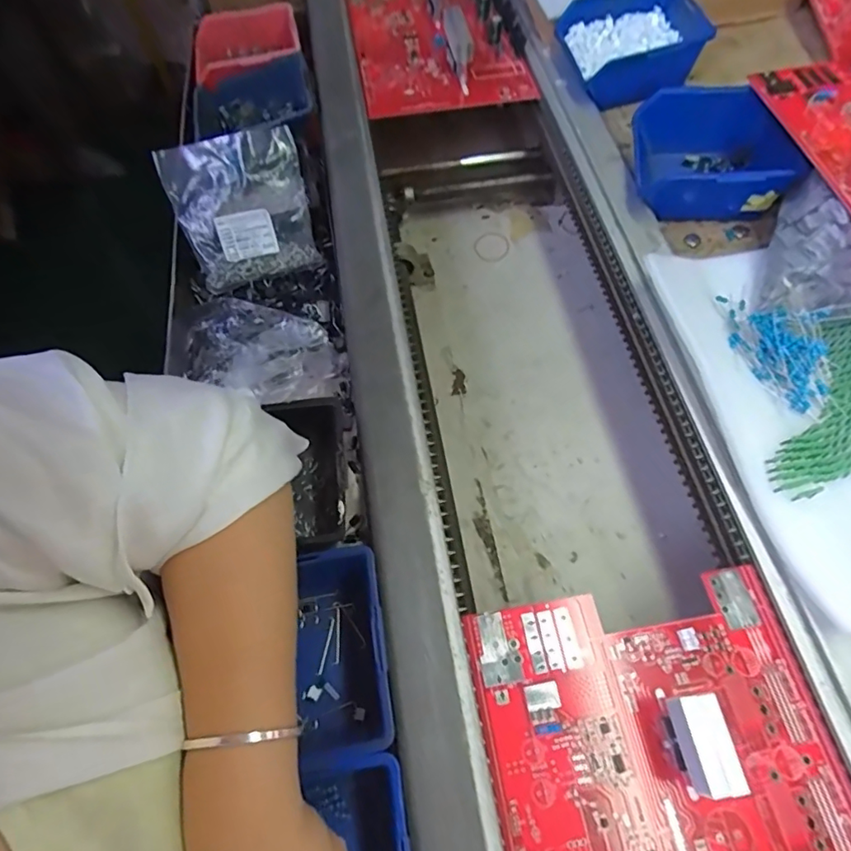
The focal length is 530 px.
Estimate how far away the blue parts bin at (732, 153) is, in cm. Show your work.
Edges: (633, 166), (811, 166)
Actual size ≈ 16.7 cm
Size in the image = 811 - 633 = 178 px
Distance = focal length · actual size / size in the image = 530 · 16.7 / 178 = 49.7 cm
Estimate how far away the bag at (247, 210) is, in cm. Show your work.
Edges: (219, 136), (261, 278)
Actual size ≈ 14.1 cm
Size in the image = √((261 - 219)² + (278 - 136)²) = 148 px
Distance = focal length · actual size / size in the image = 530 · 14.1 / 148 = 50.5 cm
